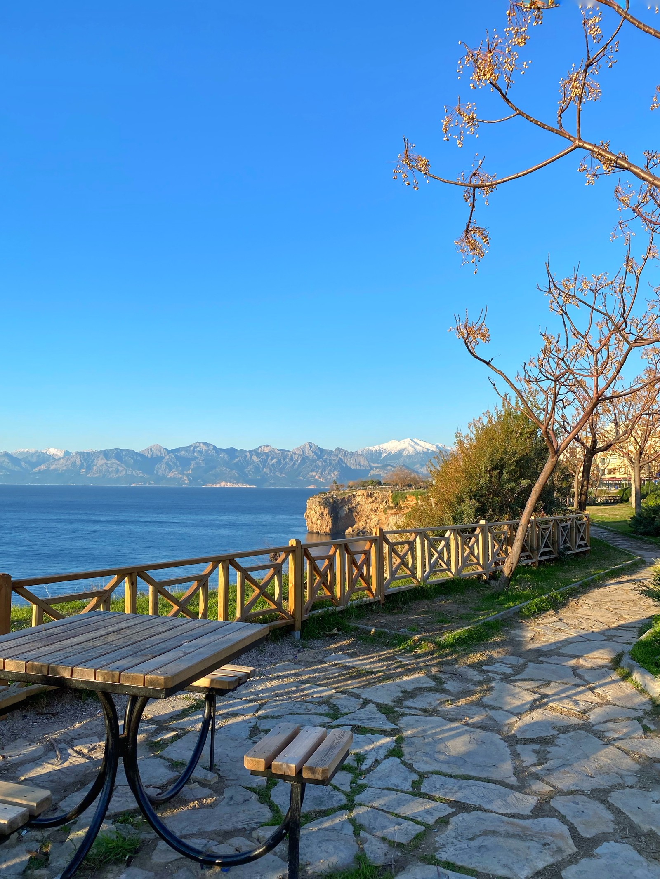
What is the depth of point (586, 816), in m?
3.322
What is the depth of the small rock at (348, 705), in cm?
510.5
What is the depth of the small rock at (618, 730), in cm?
457.0
